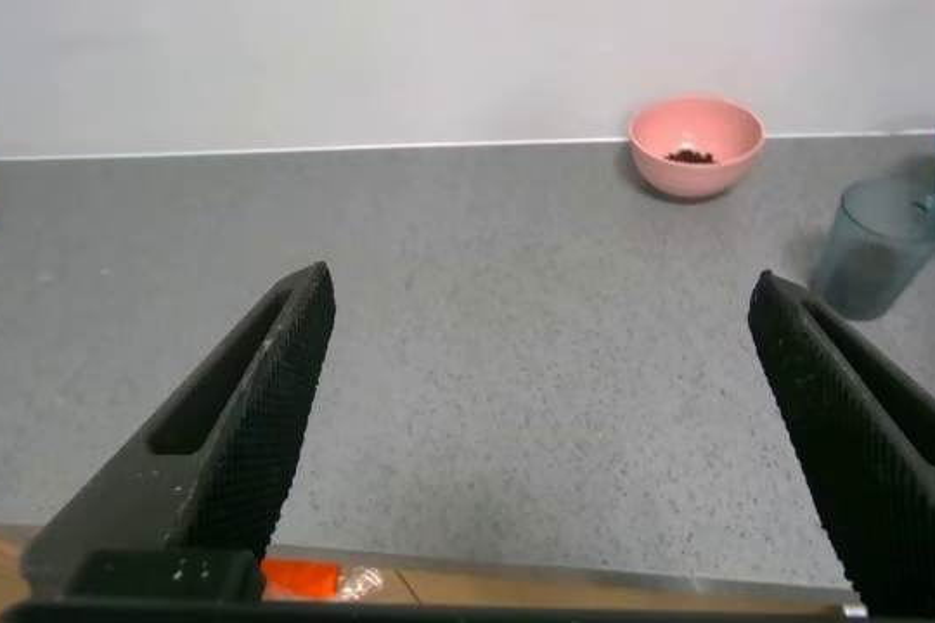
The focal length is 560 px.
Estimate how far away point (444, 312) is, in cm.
58.0
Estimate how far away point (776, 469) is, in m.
0.436
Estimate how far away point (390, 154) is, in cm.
78.9
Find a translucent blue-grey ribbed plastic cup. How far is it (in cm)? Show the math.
Pixel: (896, 222)
Endpoints: (839, 212), (914, 276)
Span in the image = √((914 - 839)² + (276 - 212)²) = 99 px
Actual span ≈ 8.3 cm
Distance = focal length · actual span / span in the image = 560 · 8.3 / 99 = 46.9 cm
